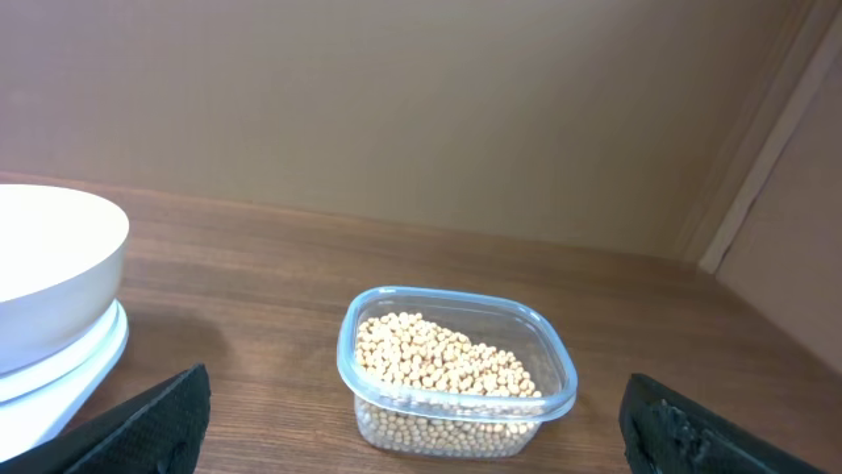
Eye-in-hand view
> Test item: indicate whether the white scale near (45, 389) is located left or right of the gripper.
Left
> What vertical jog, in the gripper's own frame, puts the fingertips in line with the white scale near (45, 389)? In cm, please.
12.1 cm down
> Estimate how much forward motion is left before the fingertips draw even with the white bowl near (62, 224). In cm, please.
Approximately 22.5 cm
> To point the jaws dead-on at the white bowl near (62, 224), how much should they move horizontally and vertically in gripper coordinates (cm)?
27.4 cm to the left, then 5.6 cm down
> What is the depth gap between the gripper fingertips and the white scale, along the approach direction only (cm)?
Approximately 12.2 cm
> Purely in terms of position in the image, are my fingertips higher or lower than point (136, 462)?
Higher
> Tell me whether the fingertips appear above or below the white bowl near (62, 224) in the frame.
Below
